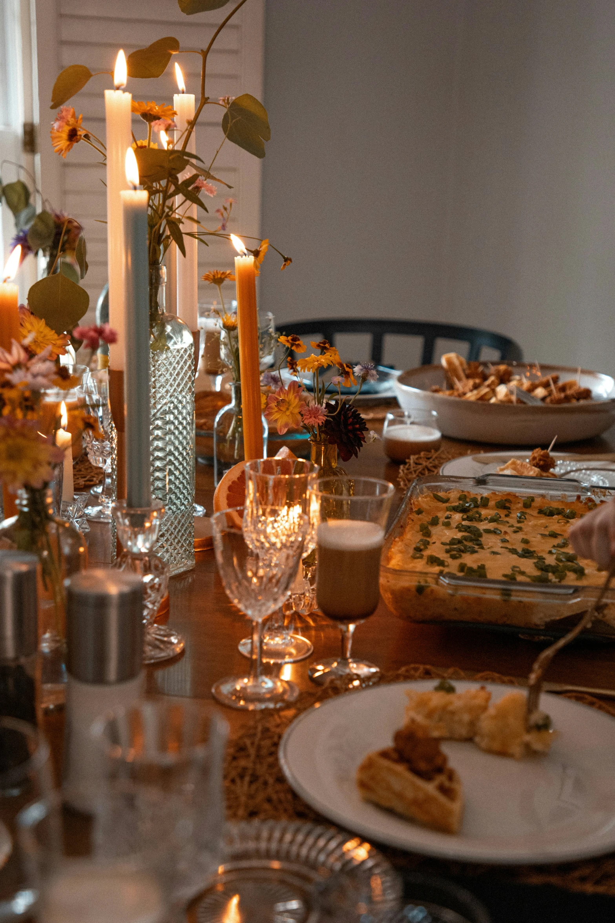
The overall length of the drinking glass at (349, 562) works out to 13.9 cm.
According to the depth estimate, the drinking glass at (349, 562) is 94.1 cm from the camera.
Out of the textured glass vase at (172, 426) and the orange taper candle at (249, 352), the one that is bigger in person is the textured glass vase.
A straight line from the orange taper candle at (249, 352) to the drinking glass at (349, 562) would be 21.8 cm long.
